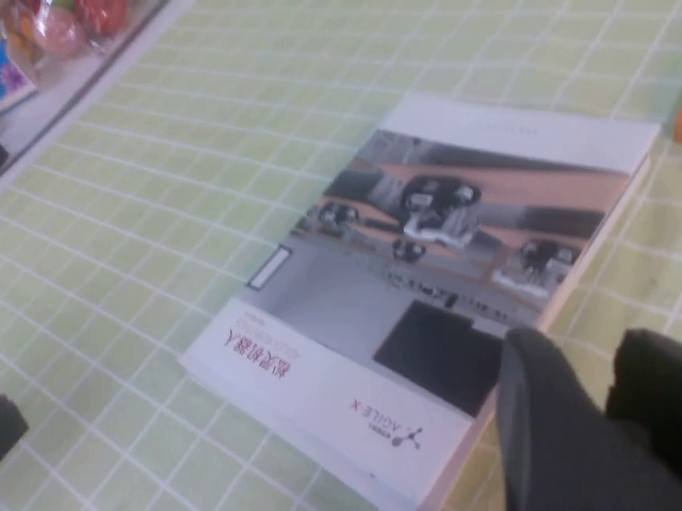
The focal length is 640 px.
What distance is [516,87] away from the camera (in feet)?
1.837

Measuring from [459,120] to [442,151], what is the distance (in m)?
0.041

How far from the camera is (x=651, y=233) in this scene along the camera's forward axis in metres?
0.416

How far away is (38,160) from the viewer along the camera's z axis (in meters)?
0.846

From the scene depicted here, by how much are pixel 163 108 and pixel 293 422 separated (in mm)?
531

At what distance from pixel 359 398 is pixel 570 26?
40.9 cm

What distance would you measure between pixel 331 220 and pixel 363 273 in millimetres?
66

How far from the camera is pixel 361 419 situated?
37.5 centimetres

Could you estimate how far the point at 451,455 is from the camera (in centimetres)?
34.1

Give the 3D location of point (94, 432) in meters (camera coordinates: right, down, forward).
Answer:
(-0.181, 0.129, 0.492)

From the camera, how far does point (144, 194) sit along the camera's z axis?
2.254 feet

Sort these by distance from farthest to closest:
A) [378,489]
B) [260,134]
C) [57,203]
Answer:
[57,203] > [260,134] > [378,489]

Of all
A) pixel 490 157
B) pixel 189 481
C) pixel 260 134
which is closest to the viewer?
pixel 189 481

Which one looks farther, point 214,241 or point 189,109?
point 189,109

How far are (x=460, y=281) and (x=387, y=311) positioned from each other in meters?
0.051

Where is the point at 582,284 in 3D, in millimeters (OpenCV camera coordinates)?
(158, 14, 411)

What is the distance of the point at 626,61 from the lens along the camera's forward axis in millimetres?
527

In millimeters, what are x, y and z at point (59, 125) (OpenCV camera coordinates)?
(-375, -190, 892)

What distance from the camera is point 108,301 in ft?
1.939

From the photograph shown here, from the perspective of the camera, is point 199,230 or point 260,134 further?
point 260,134

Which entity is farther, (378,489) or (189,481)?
(189,481)

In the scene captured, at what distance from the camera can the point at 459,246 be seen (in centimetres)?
43.0

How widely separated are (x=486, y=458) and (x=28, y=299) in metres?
0.485
